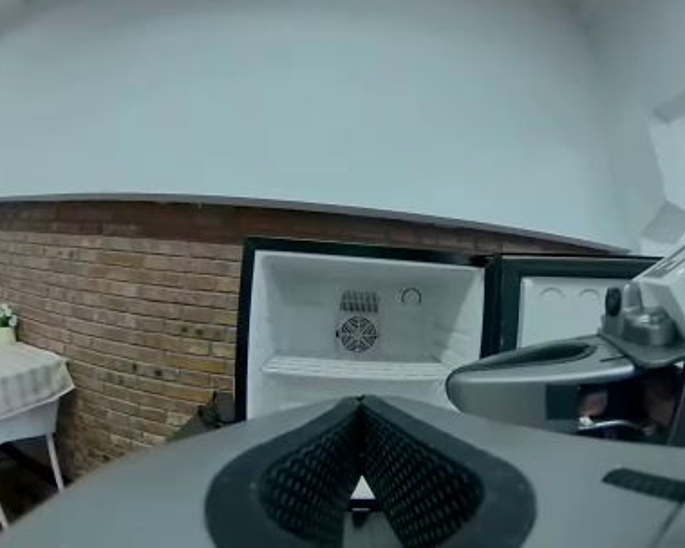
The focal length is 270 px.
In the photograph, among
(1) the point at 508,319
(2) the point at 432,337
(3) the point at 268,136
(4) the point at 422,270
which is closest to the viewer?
(1) the point at 508,319

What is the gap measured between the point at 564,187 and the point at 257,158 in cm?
122.0

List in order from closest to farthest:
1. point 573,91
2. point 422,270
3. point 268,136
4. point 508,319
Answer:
point 508,319 → point 422,270 → point 268,136 → point 573,91

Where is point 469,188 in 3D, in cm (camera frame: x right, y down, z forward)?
(45.0, -30.4, 89.4)

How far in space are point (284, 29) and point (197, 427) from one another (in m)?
1.43

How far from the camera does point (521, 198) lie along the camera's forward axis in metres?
0.91

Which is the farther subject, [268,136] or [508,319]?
[268,136]

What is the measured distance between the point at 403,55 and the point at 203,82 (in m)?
0.79

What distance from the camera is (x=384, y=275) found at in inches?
21.96

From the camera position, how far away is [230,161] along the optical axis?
33.11 inches

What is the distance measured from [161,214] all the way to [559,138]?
169.5 centimetres

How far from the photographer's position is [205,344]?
928mm

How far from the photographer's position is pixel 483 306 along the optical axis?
16.88 inches

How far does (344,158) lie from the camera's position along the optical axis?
2.845 ft

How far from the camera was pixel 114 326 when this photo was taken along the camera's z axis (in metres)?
0.90

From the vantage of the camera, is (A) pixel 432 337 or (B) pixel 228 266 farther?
(B) pixel 228 266

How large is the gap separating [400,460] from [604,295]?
446mm

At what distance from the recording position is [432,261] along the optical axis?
0.43 m

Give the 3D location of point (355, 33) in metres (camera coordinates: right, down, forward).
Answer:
(0.044, -0.971, 0.885)

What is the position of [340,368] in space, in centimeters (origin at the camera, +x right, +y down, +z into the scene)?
(-0.4, 17.7, 49.9)

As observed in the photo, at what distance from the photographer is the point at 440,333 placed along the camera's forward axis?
57.3 cm

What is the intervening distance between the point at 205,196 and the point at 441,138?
0.85 m
